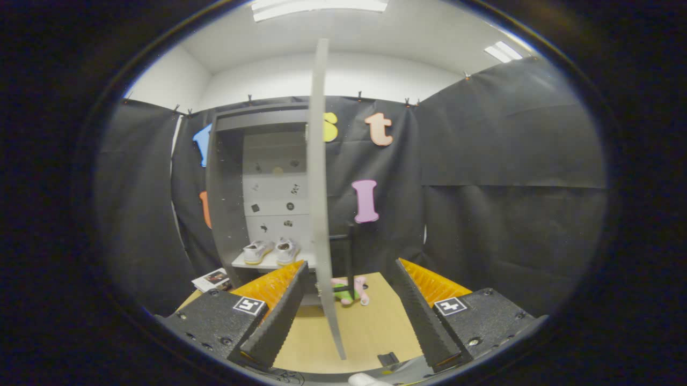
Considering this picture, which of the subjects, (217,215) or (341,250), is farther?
(341,250)

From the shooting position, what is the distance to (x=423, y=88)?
1.052 m

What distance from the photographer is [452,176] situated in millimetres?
884

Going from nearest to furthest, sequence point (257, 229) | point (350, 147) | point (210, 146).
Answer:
point (210, 146)
point (257, 229)
point (350, 147)

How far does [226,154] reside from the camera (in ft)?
1.820

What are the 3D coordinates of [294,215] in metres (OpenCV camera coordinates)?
(-0.253, 0.108, 0.786)

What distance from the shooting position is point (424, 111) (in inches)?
39.18

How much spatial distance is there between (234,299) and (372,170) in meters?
1.049

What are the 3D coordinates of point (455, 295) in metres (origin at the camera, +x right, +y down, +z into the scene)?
(0.067, 0.072, 0.073)

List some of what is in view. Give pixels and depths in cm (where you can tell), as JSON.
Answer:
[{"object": "black upright post", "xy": [349, 257]}, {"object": "grey shoe cabinet", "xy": [228, 214], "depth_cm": 56.8}, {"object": "cabinet door", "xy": [320, 214]}, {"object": "magazine", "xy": [212, 279]}]

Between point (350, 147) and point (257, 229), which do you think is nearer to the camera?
point (257, 229)

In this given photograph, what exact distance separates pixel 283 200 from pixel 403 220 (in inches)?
29.89

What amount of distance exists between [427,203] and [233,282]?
3.969ft

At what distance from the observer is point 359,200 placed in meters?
1.050

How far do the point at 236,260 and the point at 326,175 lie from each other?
73.6cm

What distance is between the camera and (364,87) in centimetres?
101.0

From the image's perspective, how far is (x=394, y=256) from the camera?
3.632ft

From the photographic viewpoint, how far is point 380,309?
2.046ft
